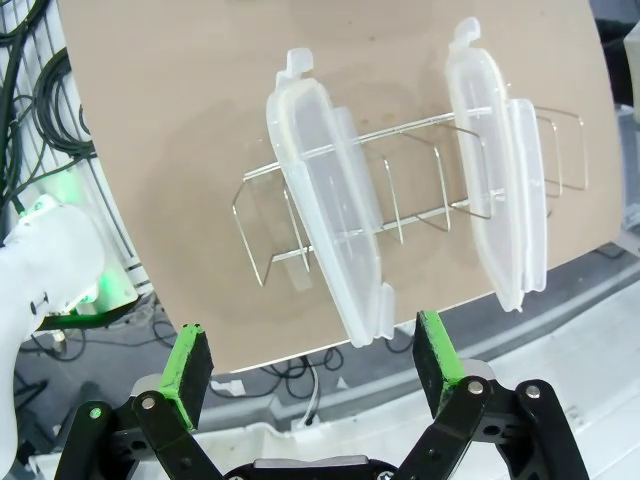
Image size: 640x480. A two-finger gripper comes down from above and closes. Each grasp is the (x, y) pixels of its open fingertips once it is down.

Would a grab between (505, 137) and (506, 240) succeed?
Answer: No

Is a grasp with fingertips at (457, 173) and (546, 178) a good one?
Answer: Yes

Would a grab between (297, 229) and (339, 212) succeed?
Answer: Yes

